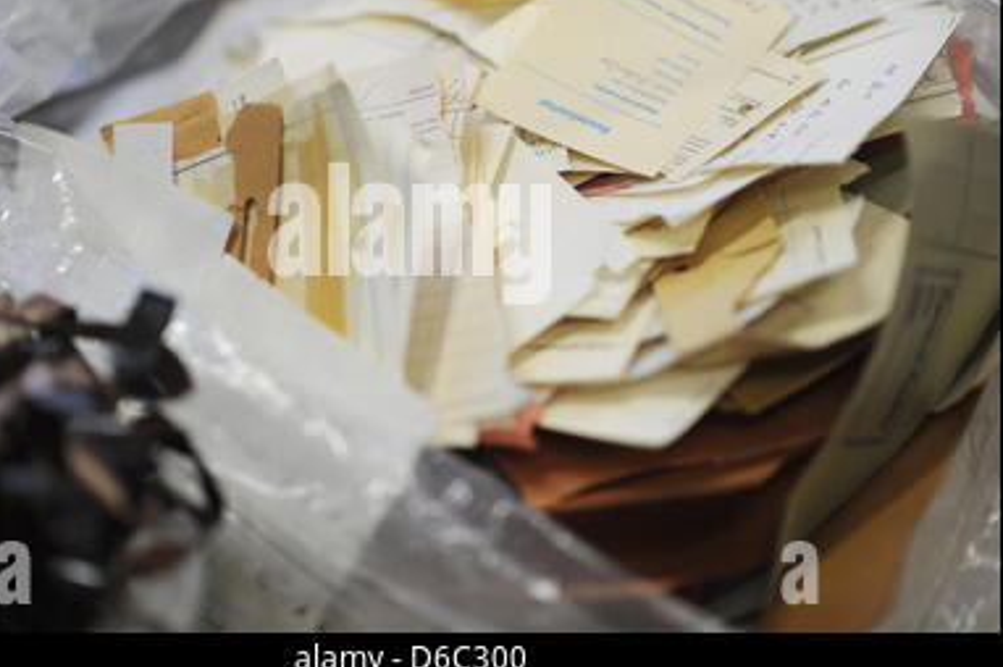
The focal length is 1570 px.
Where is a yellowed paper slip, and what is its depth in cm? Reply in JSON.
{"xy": [634, 66], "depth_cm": 63.9}
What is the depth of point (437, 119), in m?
0.63
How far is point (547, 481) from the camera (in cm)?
53.9
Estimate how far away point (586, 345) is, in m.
0.55
